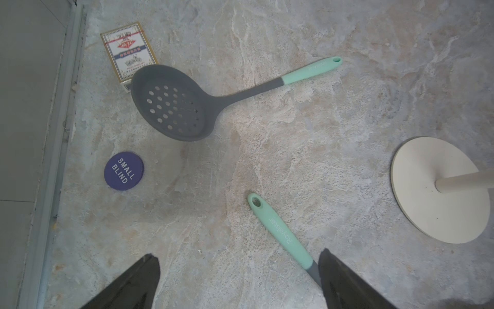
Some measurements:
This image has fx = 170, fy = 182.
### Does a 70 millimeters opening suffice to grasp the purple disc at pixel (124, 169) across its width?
yes

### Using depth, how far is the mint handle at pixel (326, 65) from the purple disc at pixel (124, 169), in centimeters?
~32.8 centimeters

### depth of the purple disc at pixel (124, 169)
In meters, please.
~0.220 meters

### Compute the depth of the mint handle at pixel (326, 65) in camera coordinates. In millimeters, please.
~274 millimeters

